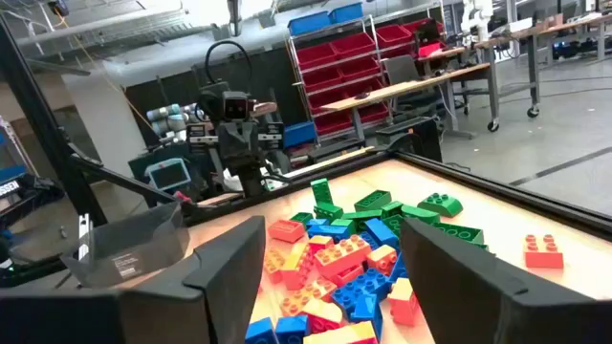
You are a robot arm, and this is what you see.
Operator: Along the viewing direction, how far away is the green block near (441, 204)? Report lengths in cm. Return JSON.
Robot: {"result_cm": 47.7}
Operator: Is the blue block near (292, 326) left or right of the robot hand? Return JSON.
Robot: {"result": "left"}
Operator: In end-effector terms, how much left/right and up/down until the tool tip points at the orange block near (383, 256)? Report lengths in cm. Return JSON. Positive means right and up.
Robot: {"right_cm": 8.0, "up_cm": -16.5}
